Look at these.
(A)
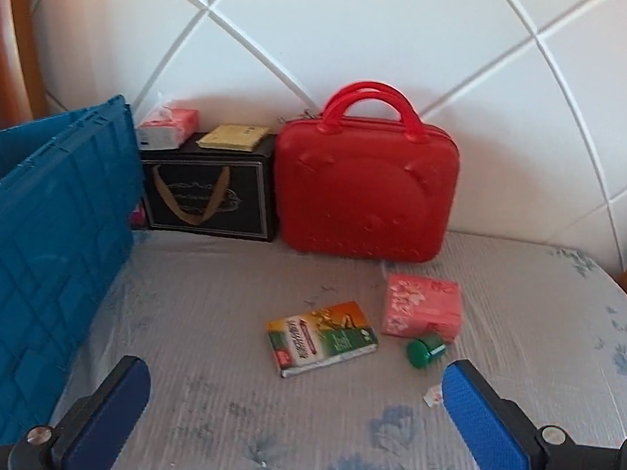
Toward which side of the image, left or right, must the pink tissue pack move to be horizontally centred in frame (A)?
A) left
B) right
A
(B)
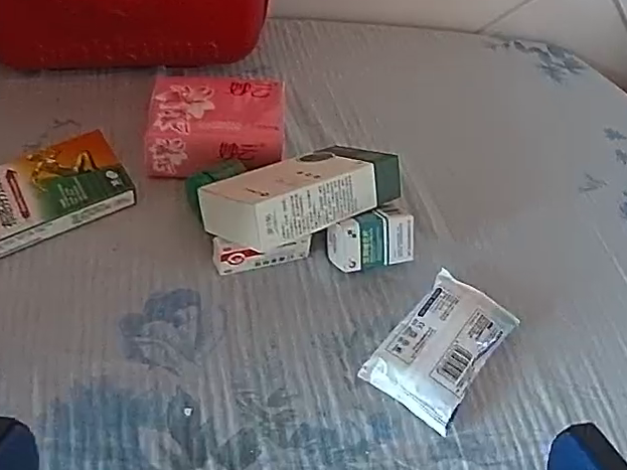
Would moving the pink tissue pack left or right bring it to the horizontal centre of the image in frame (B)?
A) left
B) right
B
